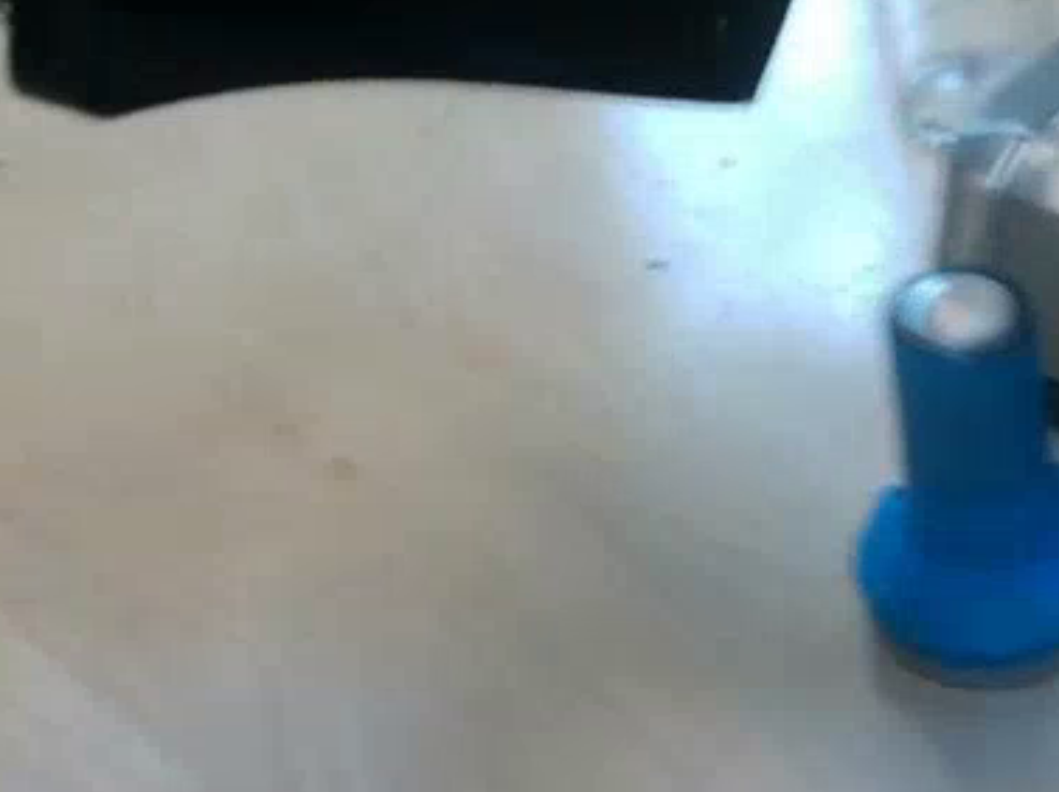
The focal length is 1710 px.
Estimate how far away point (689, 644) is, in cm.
33.6
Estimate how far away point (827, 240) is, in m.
0.412
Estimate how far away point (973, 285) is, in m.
0.284
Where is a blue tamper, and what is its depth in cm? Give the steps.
Location: (987, 526)
Edges: (991, 276), (991, 672)
Size in pixels = 672 - 276 = 396 px
True size ≈ 7.1 cm
Distance from the camera = focal length * true size / size in pixels = 1710 * 7.1 / 396 = 30.7 cm
